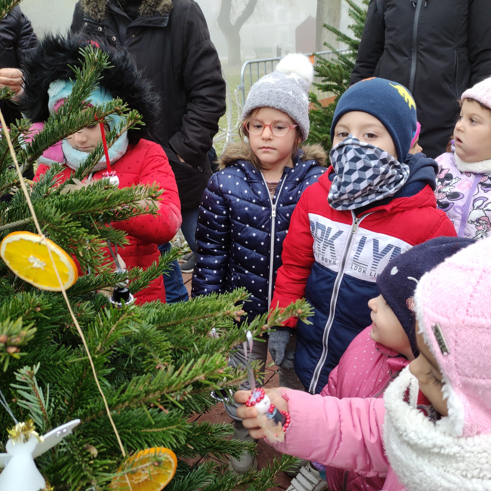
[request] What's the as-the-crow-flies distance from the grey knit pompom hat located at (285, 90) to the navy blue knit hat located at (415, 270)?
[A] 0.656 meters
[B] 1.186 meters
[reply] [A] 0.656 meters
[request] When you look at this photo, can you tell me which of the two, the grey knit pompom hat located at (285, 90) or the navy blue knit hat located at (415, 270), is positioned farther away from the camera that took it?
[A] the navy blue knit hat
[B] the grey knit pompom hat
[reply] [B] the grey knit pompom hat
